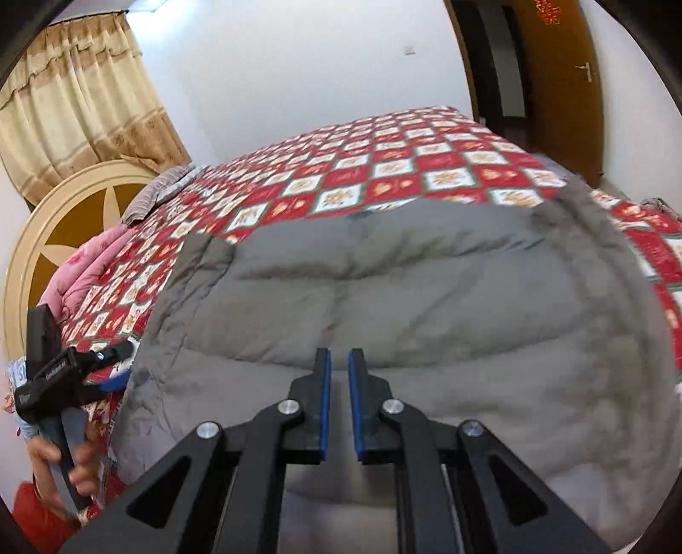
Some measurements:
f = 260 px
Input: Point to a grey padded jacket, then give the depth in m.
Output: (x=409, y=324), 0.17m
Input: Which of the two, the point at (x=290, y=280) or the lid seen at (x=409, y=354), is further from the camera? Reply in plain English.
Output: I can't spot any lid.
